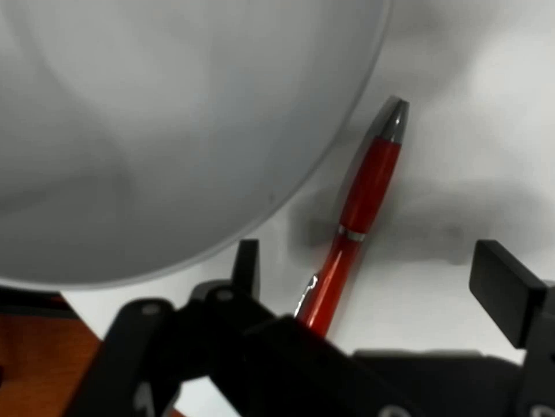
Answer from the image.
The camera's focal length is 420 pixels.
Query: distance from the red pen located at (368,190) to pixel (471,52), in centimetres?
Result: Approximately 6.2 cm.
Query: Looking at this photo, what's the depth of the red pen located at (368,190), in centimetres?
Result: 16.4 cm or so.
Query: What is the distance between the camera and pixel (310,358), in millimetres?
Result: That's 85 mm.
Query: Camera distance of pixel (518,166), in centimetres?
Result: The depth is 16.6 cm.
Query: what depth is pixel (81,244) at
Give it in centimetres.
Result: About 12.9 cm.
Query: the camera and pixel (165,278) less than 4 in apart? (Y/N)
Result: N
